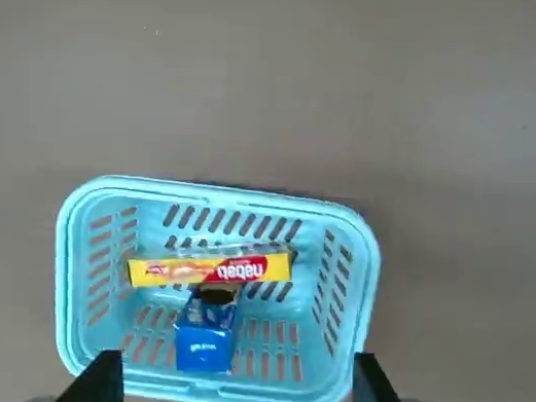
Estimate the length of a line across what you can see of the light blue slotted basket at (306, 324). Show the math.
Actual span ≈ 31.9 cm
Edge pixels: (56, 276), (369, 315)
Apparent span = √((369 − 56)² + (315 − 276)²) = 315 px
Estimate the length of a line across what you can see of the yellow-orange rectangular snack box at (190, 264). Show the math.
Actual span ≈ 19.7 cm
Edge pixels: (129, 267), (290, 261)
Apparent span = √((290 − 129)² + (267 − 261)²) = 161 px
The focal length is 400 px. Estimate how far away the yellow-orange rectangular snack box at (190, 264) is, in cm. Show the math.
Depth = focal length × actual span / apparent span = 400 × 19.7 / 161 = 48.9 cm
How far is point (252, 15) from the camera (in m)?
0.508
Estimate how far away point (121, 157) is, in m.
0.552
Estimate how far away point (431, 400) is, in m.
0.628
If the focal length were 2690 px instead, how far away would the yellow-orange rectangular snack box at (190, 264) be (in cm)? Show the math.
Depth = focal length × actual span / apparent span = 2690 × 19.7 / 161 = 329.1 cm
